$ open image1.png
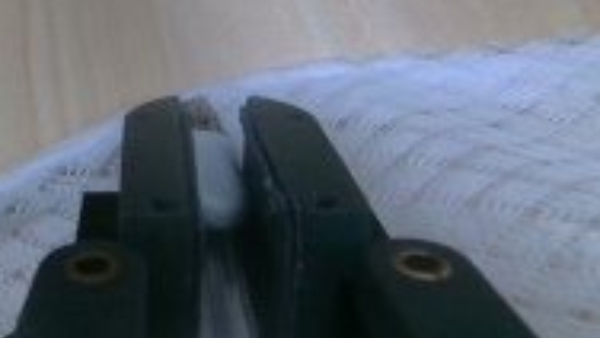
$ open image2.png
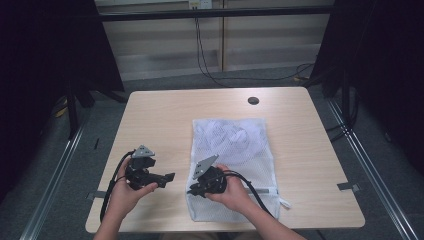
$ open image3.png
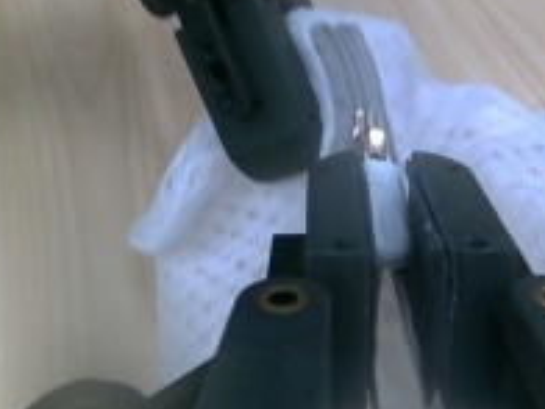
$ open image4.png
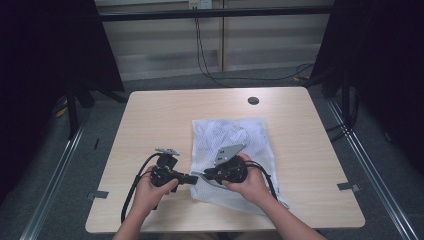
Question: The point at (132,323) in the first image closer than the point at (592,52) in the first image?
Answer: yes

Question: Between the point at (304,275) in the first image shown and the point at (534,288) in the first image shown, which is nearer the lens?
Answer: the point at (304,275) in the first image shown

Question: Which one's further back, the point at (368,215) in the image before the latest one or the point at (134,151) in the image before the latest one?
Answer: the point at (134,151) in the image before the latest one

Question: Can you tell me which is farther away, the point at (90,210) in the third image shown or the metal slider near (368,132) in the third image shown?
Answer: the point at (90,210) in the third image shown

